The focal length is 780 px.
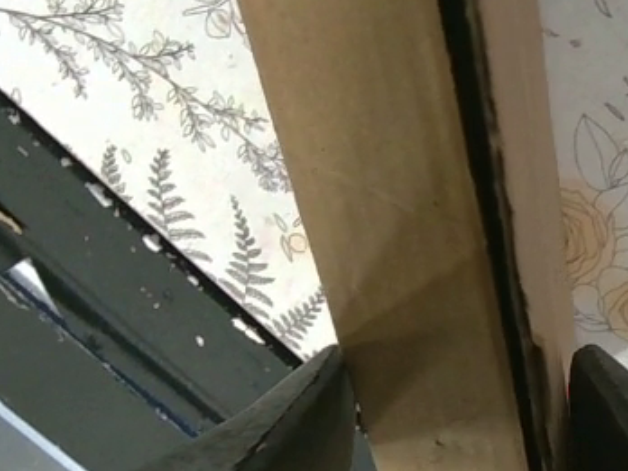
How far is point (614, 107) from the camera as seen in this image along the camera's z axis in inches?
9.04

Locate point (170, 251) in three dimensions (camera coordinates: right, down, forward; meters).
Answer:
(-0.052, 0.006, 0.308)

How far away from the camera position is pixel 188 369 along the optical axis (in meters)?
0.33

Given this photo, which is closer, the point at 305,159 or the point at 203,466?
the point at 203,466

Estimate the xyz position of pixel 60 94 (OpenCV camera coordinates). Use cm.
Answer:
(-8.6, -4.9, 29.4)

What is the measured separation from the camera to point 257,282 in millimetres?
301

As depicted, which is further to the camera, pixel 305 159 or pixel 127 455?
pixel 127 455

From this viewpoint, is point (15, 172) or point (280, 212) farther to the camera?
point (15, 172)

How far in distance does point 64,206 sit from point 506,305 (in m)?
0.23

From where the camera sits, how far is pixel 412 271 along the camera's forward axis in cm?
11.8

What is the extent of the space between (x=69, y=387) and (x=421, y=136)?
280mm

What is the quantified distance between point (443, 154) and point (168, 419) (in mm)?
261

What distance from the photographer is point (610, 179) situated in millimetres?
239

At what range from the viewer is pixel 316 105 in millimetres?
114

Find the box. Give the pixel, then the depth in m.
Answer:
[415, 183], 0.112 m

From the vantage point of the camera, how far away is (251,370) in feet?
1.05

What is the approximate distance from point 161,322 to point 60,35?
0.365 feet

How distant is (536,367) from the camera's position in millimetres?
121
